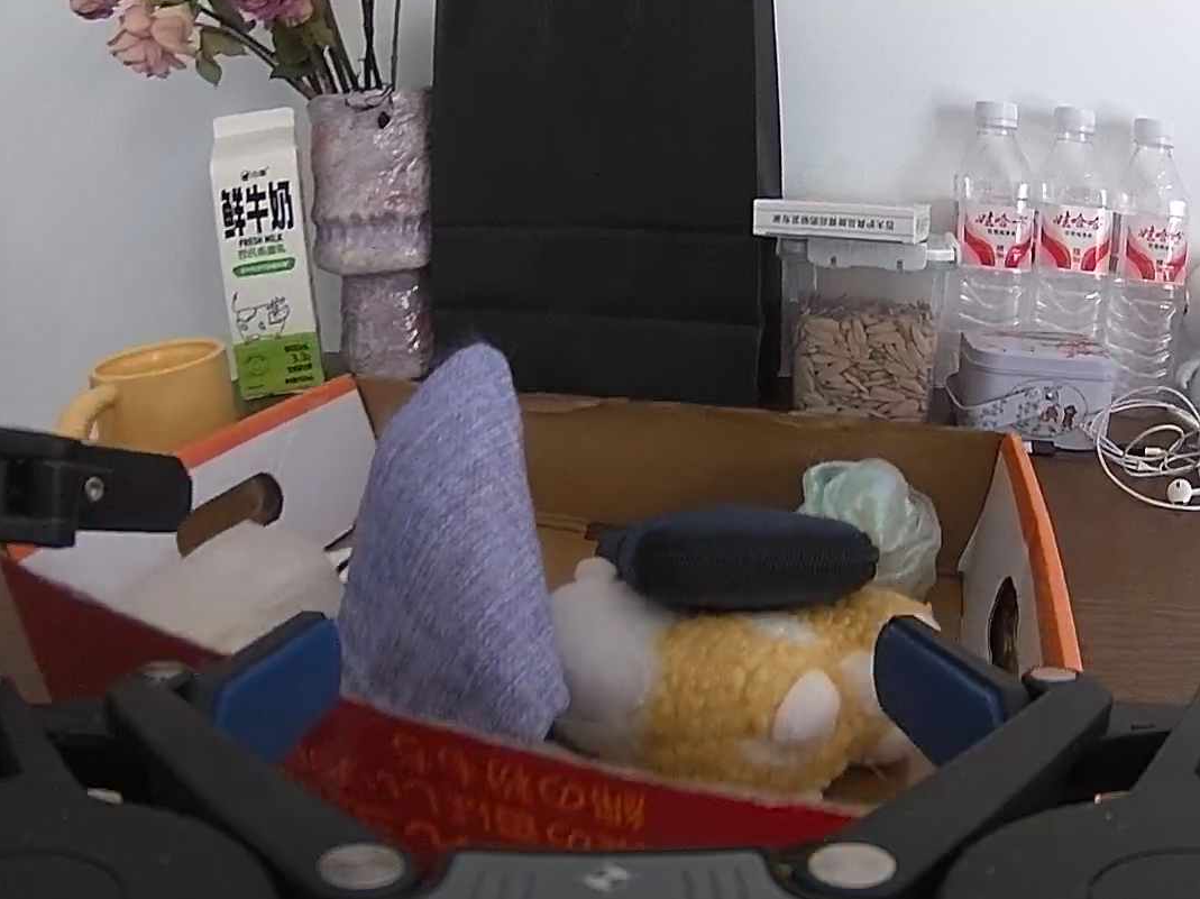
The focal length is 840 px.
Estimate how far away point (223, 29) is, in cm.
57.3
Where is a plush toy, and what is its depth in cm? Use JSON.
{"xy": [744, 681], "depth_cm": 19.7}
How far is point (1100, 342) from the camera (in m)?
0.537
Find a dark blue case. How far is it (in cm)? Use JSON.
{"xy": [744, 558], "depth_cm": 22.5}
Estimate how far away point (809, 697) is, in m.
0.193
